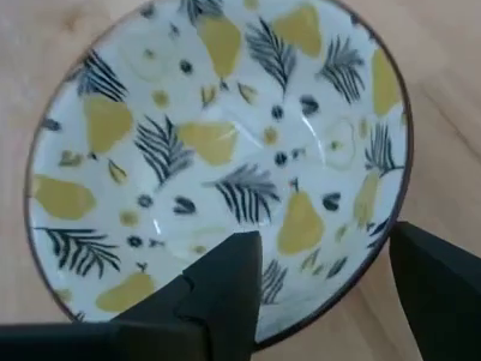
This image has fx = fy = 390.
<question>Sideways, where's the pear-patterned bowl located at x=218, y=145 compared to the fingertips (millimetres)? Leave out the unit. Count right as positive.</question>
<answer>-37</answer>
<question>According to the camera on the gripper, do we move up or down to point at the pear-patterned bowl?</question>
<answer>up</answer>
<question>Along the approach axis only, how far from the fingertips to the pear-patterned bowl (millimetres)? Leave out the unit.</question>
<answer>51</answer>
